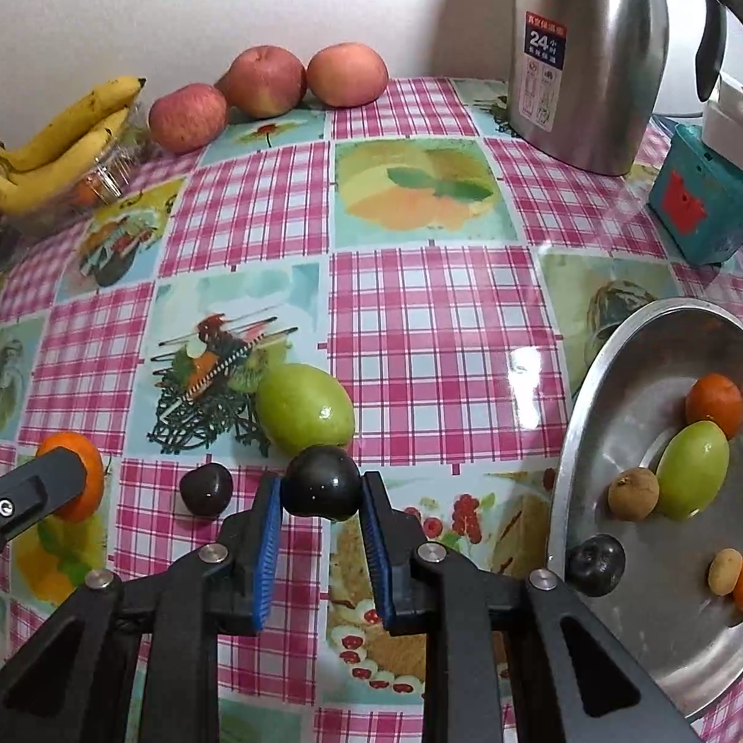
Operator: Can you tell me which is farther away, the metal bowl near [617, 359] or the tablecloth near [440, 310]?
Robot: the tablecloth
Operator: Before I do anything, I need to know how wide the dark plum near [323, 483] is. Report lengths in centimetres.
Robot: 2.5 cm
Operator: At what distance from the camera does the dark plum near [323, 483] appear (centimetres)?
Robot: 11.0 cm
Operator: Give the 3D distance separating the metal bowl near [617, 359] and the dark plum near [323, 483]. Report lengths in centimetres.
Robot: 14.2 cm
